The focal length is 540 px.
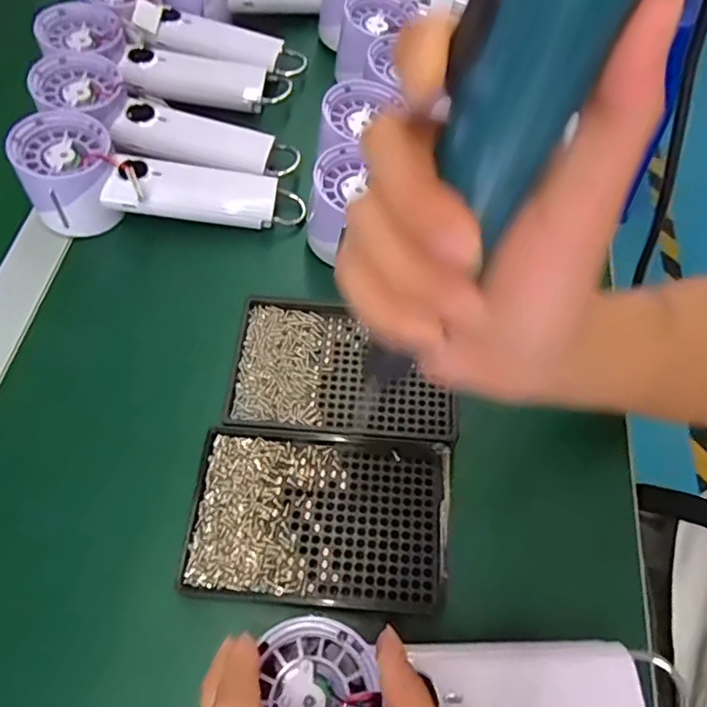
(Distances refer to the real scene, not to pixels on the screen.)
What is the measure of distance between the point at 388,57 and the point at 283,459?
0.318 metres

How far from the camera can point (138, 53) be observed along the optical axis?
1.451 feet

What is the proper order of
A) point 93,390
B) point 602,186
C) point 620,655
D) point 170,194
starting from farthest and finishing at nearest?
1. point 93,390
2. point 170,194
3. point 620,655
4. point 602,186

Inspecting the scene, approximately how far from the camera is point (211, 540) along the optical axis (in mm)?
286

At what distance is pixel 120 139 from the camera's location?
1.333ft

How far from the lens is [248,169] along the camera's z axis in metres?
0.414

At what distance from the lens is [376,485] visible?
30.8cm

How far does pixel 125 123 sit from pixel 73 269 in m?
0.154

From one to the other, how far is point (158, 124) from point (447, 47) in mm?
325

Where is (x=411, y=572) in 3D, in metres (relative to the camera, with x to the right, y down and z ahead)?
(0.031, 0.115, 0.286)

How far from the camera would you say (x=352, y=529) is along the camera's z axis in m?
0.295

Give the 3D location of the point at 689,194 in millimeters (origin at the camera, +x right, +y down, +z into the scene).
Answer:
(1016, -481, 1645)

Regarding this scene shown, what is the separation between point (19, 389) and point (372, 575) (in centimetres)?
35.4

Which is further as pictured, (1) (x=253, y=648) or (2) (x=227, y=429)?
(2) (x=227, y=429)

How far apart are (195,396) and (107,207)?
224 millimetres

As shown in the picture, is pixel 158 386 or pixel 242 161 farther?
pixel 158 386

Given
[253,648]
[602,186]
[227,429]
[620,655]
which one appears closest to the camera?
[602,186]

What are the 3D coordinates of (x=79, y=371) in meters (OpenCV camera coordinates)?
(-0.250, 0.016, 0.498)

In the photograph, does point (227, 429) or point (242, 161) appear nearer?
point (227, 429)

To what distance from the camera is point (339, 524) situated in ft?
0.970

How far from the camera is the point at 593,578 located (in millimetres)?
316

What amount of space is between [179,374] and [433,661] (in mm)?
390

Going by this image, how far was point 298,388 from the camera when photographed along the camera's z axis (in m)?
0.332
